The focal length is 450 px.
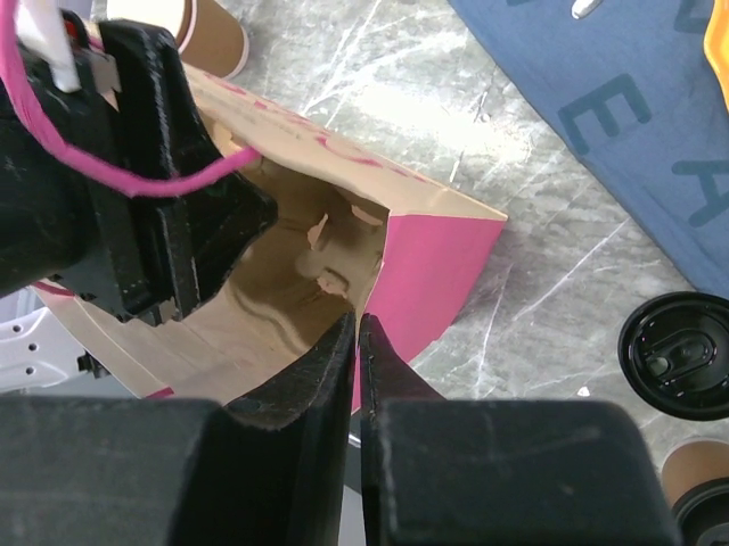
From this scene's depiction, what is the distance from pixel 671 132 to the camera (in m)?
0.328

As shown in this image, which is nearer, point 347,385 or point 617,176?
point 347,385

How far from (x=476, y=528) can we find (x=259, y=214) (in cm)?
20.4

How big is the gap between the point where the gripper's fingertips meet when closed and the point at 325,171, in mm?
57

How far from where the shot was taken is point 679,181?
32.9 centimetres

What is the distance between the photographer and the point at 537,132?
14.44 inches

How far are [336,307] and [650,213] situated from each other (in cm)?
25.6

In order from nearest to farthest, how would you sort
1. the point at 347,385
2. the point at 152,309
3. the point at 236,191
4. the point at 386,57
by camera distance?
the point at 347,385 < the point at 152,309 < the point at 236,191 < the point at 386,57

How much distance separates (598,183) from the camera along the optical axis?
1.156 feet

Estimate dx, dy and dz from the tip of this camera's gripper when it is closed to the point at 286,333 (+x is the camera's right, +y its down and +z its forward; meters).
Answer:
(-0.040, 0.014, 0.082)

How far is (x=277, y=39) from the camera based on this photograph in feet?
1.481

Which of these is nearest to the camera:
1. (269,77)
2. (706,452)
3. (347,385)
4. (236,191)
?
(347,385)

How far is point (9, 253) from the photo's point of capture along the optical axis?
12.1 centimetres

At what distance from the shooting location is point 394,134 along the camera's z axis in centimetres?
41.4

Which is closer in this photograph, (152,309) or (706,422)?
(152,309)

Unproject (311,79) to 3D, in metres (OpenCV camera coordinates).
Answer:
(-0.061, -0.190, 0.441)

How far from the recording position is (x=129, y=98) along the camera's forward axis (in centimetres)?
13.1

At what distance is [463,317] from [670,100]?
23.1 cm

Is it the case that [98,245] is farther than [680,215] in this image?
No

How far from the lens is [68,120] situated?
0.115 metres

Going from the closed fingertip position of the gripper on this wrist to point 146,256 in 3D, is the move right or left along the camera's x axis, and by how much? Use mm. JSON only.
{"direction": "left", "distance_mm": 73}

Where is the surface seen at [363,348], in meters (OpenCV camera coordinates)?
(-0.002, 0.019, 0.111)

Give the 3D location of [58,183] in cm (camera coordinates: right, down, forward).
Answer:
(-9.0, -2.5, 12.7)

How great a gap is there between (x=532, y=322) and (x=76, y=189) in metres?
0.344

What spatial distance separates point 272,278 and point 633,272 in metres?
0.279

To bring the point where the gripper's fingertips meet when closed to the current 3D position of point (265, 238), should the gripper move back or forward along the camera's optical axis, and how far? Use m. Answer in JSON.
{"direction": "forward", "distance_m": 0.099}

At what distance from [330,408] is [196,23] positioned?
414 mm
